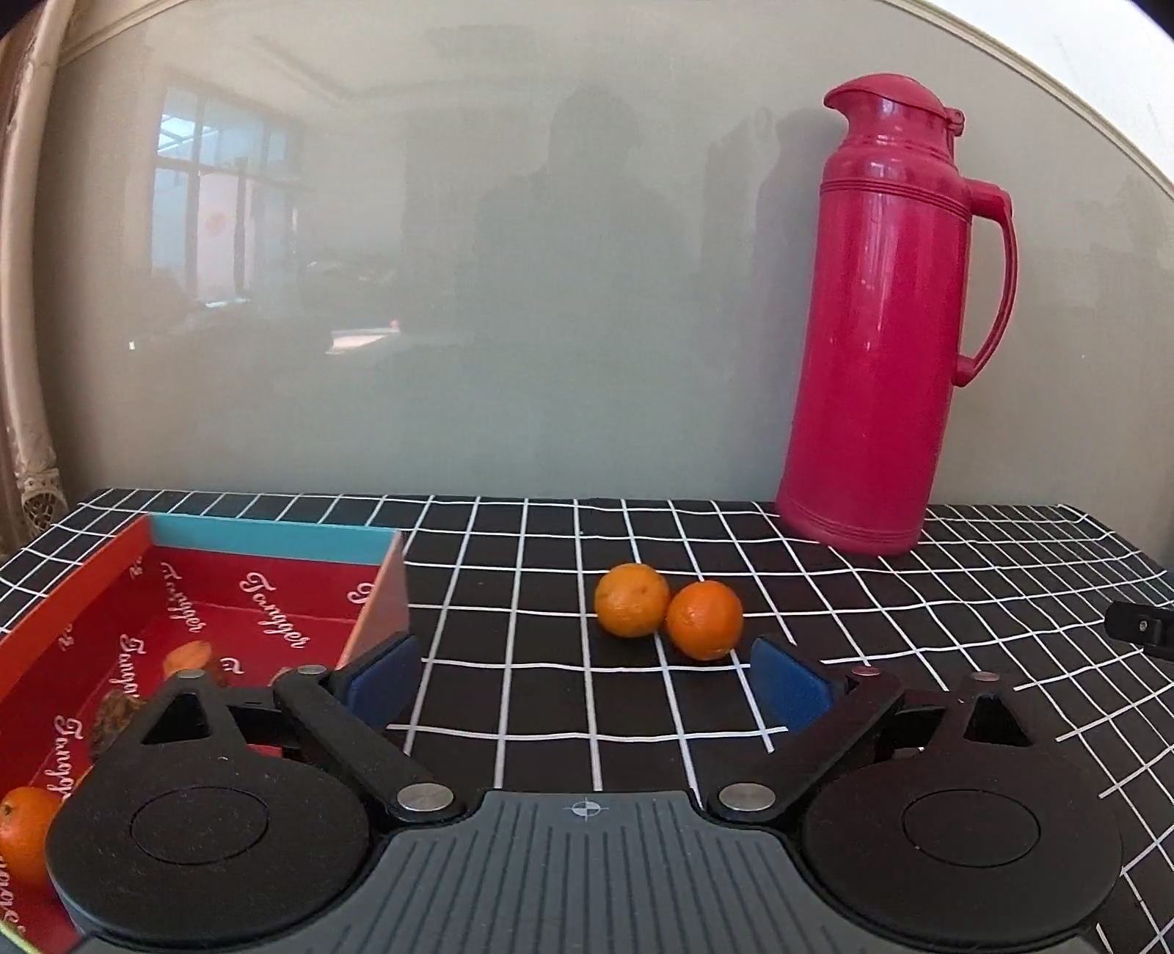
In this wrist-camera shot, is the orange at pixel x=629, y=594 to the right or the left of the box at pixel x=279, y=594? right
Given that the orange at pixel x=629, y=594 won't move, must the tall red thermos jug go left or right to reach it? left
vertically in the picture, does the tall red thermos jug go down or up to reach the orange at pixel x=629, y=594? down
